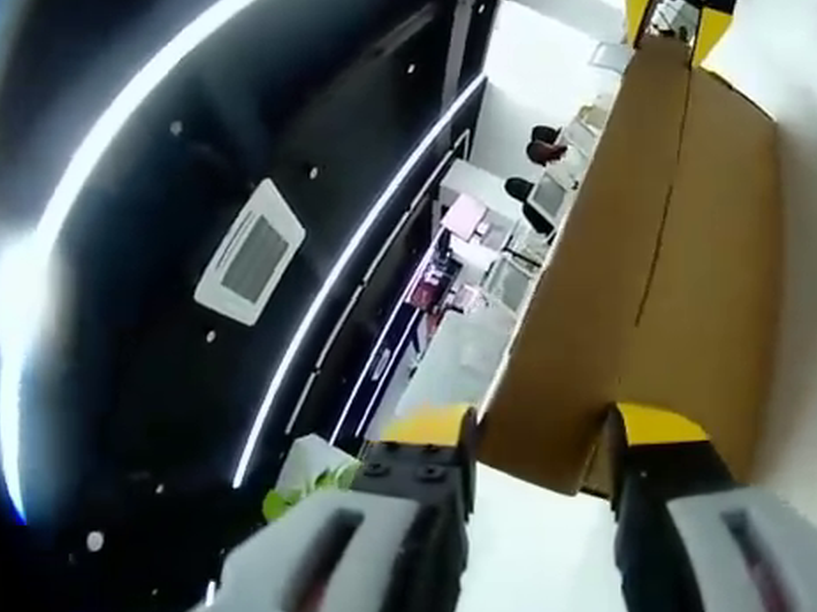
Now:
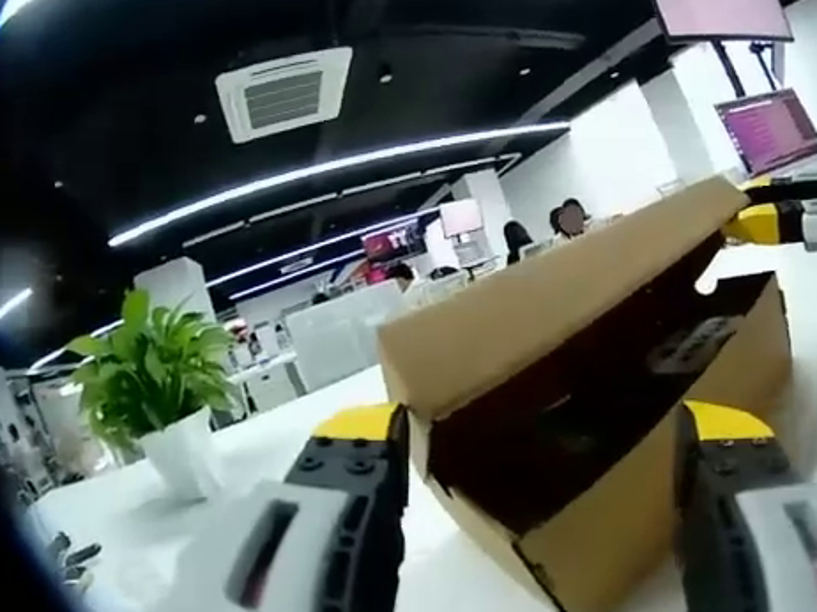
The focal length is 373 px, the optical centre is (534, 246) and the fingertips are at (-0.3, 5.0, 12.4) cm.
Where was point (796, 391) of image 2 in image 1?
[792, 153]
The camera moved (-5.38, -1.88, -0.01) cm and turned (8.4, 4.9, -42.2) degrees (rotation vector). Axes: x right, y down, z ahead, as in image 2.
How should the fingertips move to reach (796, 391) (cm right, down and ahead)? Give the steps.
Match in image 1: (792, 153)
Lens distortion: too large to triangulate
Depth by eye ≈ 23.5 cm
Right of the camera ≈ 21.7 cm
Down from the camera ≈ 12.0 cm
Offset = (right, down, depth) − fingertips = (21.7, 12.0, 23.5) − (-0.3, 5.0, 12.4) = (22.0, 7.0, 11.1) cm
Between the fingers? no
